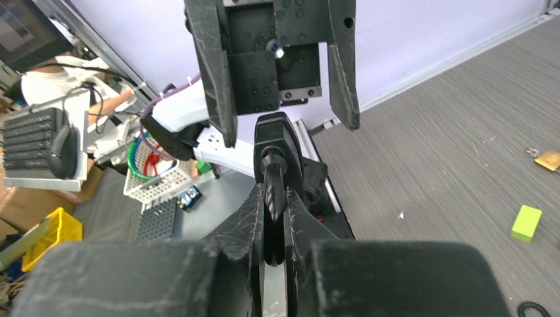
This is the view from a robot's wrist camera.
the green block at x=525, y=224 depth: 0.438 m
the green block at x=525, y=224 length: 0.054 m
